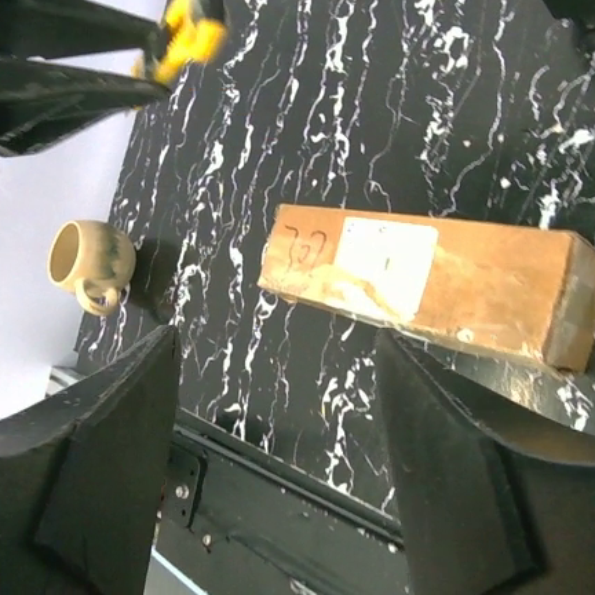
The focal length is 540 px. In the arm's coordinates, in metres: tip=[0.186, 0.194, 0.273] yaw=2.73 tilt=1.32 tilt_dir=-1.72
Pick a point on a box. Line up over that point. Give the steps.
Box: pixel (467, 285)
Where the gripper would land: (588, 404)
Error right in the image: about -0.031 m
Error up in the image: about 0.066 m
Image right, in the arm's axes = (cos(yaw), sin(yaw)) = (cos(2.73), sin(2.73)) = (-0.916, 0.400)
Image up, in the arm's axes = (-sin(yaw), cos(yaw)) = (-0.400, -0.916)
Move = error right * image right + error up * image up = -0.031 * (-0.916, 0.400) + 0.066 * (-0.400, -0.916) = (0.002, -0.073) m
New position = tip + move = (0.186, 0.194) + (0.002, -0.073) = (0.188, 0.121) m
Distance to move = sqrt(0.002^2 + (-0.073)^2) = 0.073 m
Lined up already (within 0.02 m)? 0.073 >= 0.02, so no
